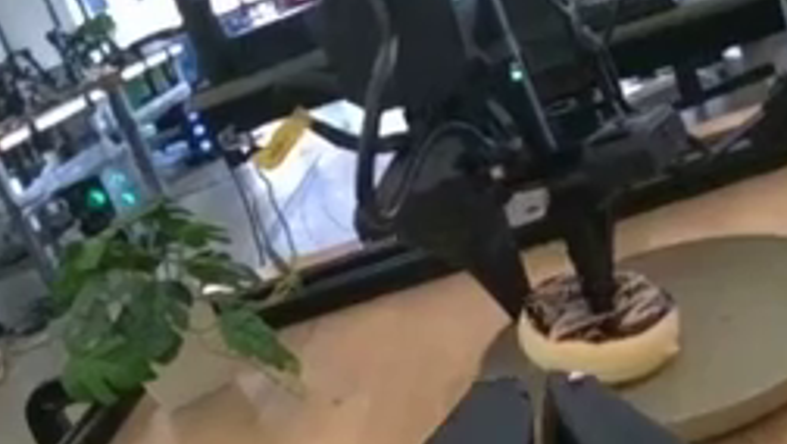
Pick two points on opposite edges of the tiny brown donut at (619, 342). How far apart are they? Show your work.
True size ≈ 8.3 cm
Edges: (519, 328), (679, 328)
Apparent size = 679 - 519 = 160 px
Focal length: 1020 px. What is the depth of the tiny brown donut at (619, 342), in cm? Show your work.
Depth = focal length × true size / apparent size = 1020 × 8.3 / 160 = 52.9 cm
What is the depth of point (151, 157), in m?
4.146
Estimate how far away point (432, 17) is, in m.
0.414
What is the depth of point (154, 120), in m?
4.301
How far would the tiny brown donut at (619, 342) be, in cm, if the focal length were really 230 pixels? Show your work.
Depth = focal length × true size / apparent size = 230 × 8.3 / 160 = 11.9 cm
